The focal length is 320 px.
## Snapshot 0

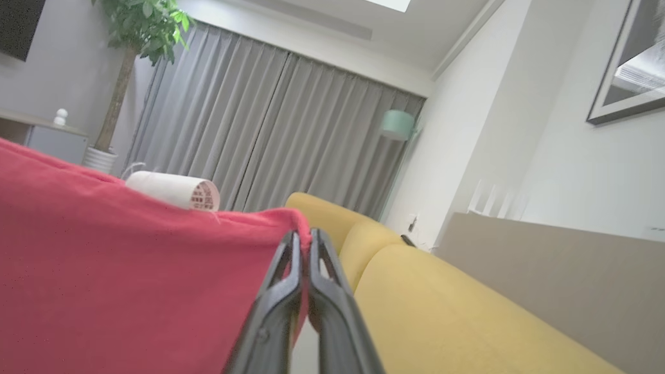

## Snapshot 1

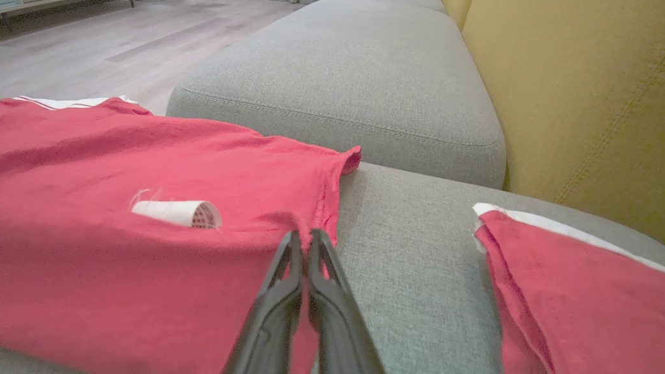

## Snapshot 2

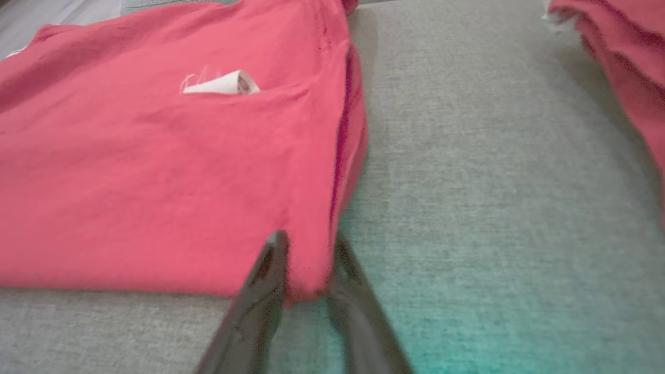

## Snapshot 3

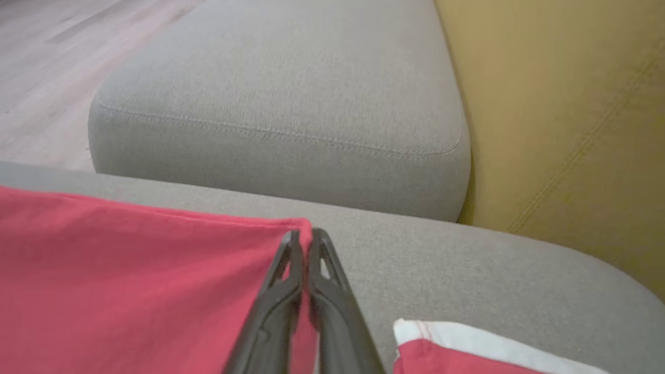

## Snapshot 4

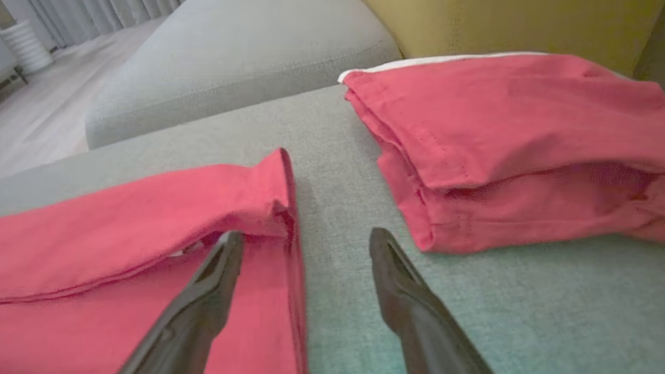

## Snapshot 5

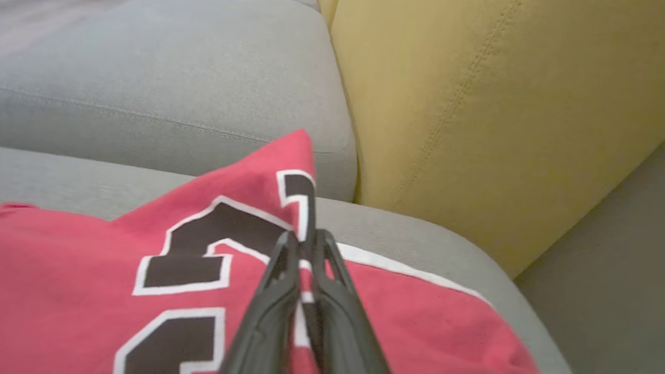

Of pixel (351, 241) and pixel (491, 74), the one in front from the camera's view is pixel (351, 241).
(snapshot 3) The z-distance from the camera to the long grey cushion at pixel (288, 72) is 0.45 m.
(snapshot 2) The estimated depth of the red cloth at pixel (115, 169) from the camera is 0.12 m.
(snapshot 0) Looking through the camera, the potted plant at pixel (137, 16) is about 2.64 m away.
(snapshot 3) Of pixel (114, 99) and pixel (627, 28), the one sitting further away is pixel (114, 99).
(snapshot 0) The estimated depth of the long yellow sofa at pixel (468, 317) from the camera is 0.52 m.
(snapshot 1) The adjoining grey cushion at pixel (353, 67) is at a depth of 0.56 m.
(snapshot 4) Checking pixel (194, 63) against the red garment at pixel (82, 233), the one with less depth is the red garment at pixel (82, 233).
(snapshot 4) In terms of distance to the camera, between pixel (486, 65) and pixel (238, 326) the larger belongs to pixel (486, 65).
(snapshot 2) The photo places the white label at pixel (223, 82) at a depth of 0.14 m.
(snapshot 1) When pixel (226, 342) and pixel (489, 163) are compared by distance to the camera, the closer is pixel (226, 342).
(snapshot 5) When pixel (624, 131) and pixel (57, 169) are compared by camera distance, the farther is pixel (624, 131).
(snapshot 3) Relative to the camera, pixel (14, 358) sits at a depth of 0.12 m.
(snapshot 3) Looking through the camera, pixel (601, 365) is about 0.20 m away.
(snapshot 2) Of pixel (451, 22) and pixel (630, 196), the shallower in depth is pixel (630, 196).
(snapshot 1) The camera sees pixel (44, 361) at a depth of 0.12 m.
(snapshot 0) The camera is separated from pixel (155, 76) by 3.49 m.
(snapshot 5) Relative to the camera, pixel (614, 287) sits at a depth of 0.42 m.
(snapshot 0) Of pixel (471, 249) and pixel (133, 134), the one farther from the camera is pixel (133, 134).
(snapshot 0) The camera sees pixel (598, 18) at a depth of 1.50 m.
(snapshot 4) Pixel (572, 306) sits 0.13 m from the camera.
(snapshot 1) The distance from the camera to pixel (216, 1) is 2.98 m.
